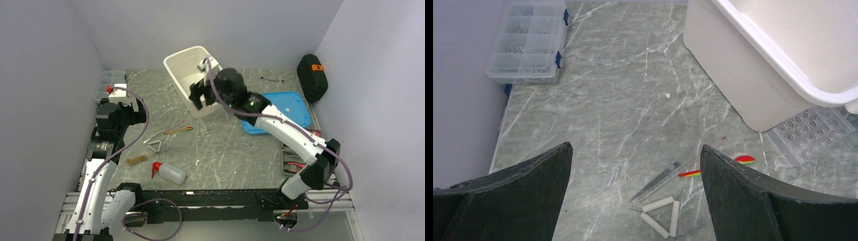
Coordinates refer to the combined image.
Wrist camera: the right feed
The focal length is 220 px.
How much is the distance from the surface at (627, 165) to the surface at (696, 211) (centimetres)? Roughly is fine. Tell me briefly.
distance from the surface at (627, 165) to the surface at (696, 211) is roughly 14 centimetres
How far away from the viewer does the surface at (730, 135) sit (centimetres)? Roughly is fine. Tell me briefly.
Relative to the camera, the surface at (730, 135) sits at a depth of 42 centimetres.
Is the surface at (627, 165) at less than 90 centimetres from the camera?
yes
